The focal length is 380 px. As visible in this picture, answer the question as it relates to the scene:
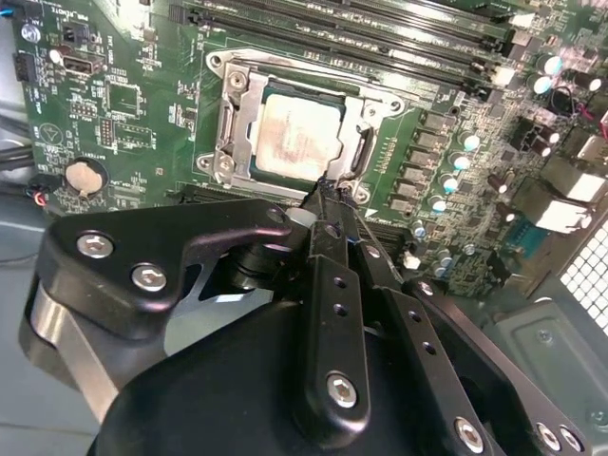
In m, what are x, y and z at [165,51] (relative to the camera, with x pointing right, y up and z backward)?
(-0.066, 0.085, -0.182)

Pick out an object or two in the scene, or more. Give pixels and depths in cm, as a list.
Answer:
- coin battery (86, 175): 21.2 cm
- silvery cpu cover (233, 124): 19.7 cm

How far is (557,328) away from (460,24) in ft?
0.53

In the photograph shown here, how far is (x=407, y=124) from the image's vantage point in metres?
0.20

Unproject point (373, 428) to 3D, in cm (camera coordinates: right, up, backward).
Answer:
(1.2, -3.5, -6.5)

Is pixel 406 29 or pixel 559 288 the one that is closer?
pixel 406 29

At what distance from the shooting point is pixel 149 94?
0.635 feet

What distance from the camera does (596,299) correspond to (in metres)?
0.19

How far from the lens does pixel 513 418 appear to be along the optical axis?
8.1 cm

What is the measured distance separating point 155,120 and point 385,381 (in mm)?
180

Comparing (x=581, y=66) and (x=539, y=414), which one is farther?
(x=581, y=66)

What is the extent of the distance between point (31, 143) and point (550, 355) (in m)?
0.30

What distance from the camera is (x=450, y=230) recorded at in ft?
0.79

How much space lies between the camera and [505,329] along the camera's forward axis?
0.21 m

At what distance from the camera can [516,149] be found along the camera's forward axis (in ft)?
0.66

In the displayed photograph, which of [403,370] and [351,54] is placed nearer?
[403,370]

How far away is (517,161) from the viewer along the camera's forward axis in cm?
21.4

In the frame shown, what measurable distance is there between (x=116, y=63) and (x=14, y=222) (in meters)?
0.12
